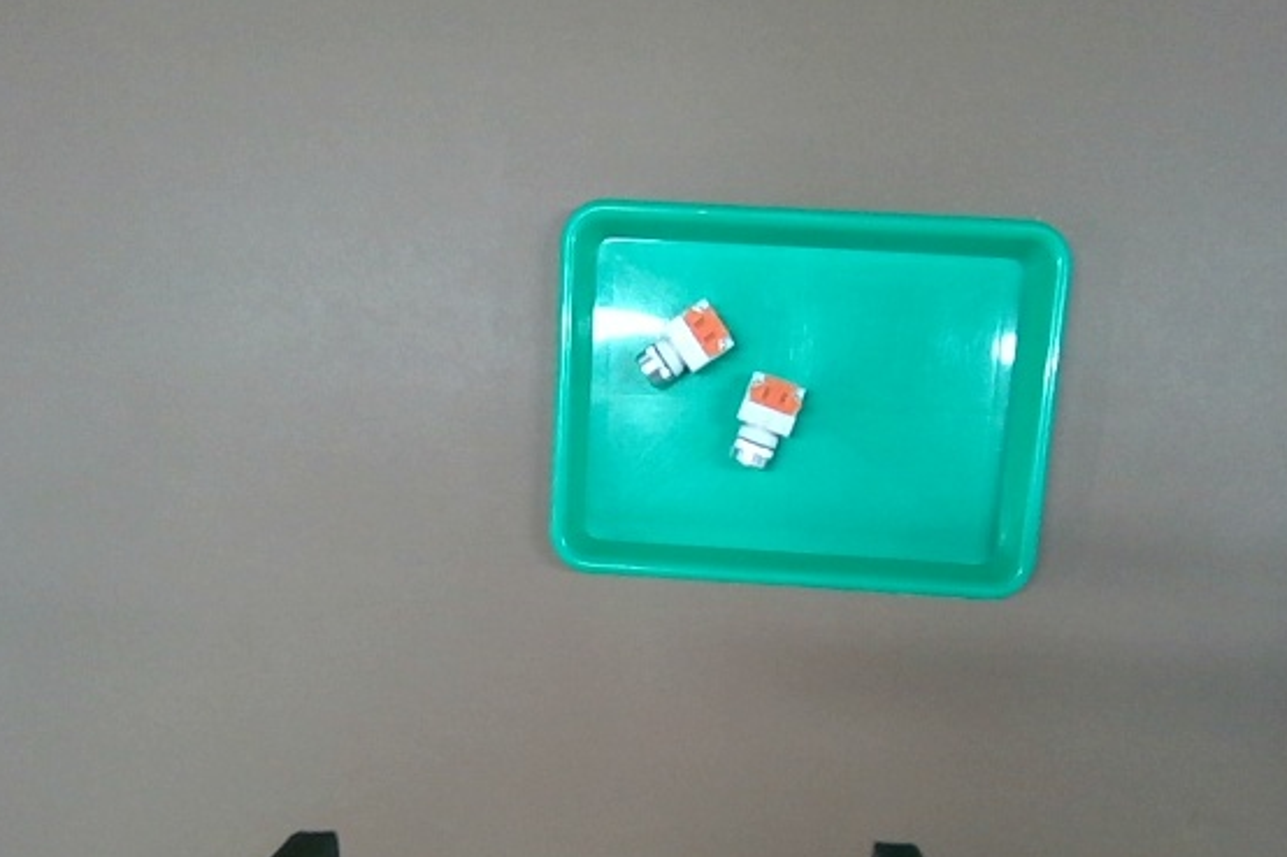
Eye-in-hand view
<question>How wide does the green tray located at (916,326) measure?</question>
<answer>13.2 inches</answer>
